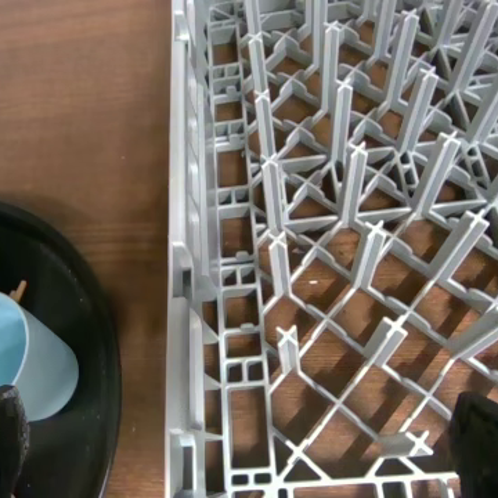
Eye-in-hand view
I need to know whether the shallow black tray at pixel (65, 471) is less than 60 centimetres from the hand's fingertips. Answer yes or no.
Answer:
yes
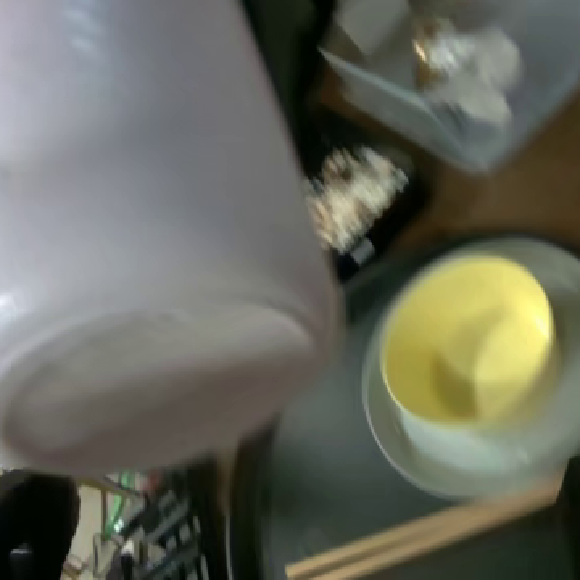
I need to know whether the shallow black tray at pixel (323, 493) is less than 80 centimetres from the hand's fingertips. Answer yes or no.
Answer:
yes
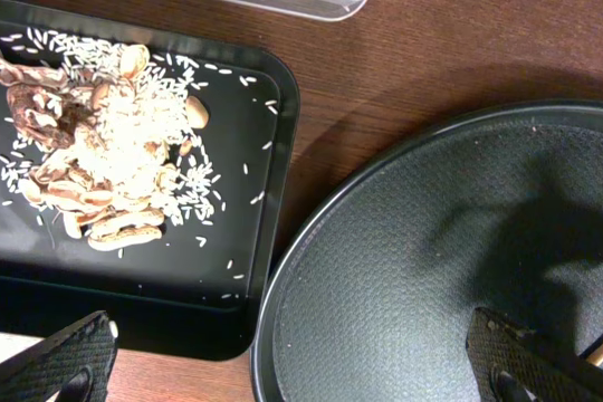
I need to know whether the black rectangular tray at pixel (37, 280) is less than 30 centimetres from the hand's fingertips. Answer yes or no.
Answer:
yes
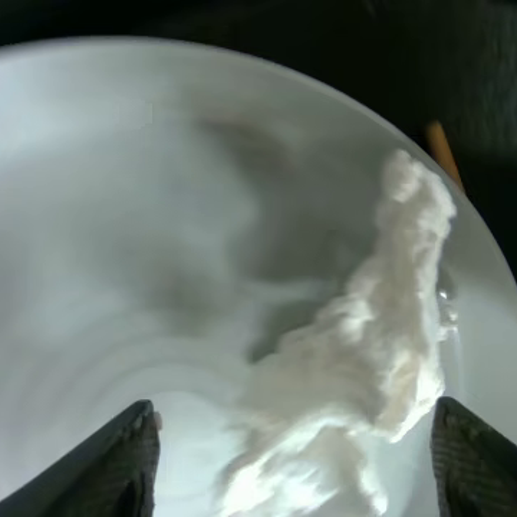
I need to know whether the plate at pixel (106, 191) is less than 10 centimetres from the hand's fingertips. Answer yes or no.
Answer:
yes
